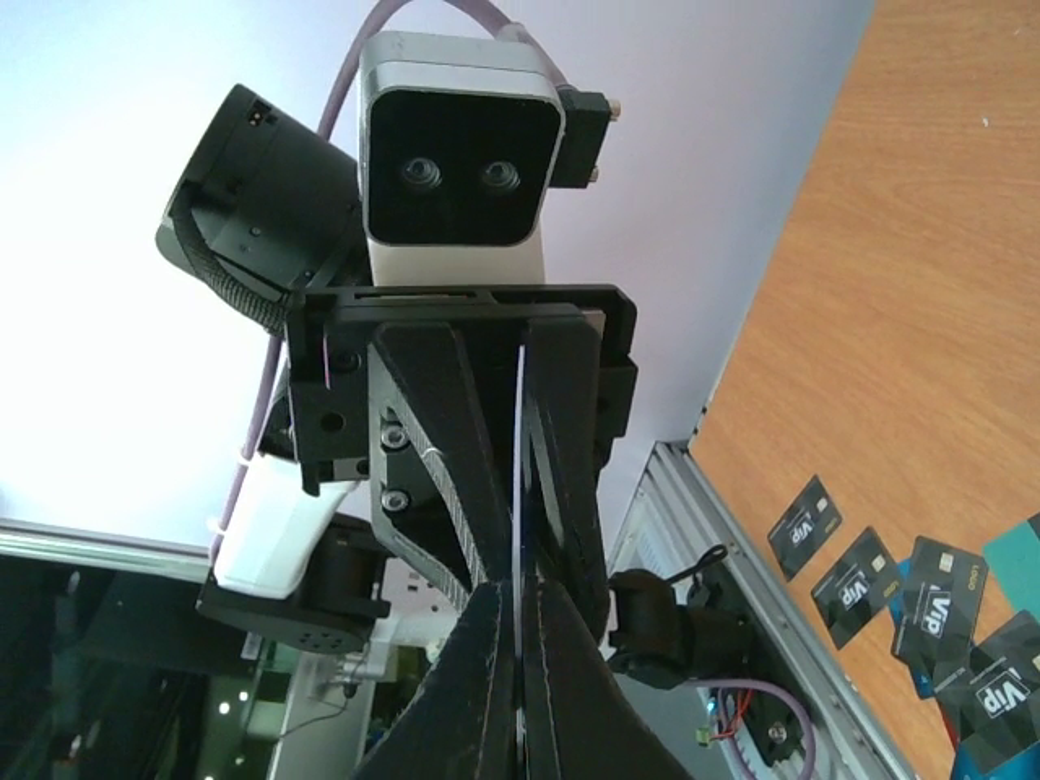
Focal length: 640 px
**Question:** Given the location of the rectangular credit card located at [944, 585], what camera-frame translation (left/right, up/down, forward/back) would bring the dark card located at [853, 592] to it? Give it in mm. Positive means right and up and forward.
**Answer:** [20, 28, -73]

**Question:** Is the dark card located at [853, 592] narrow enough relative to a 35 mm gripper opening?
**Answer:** no

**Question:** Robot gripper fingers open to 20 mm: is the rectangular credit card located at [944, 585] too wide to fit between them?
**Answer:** yes

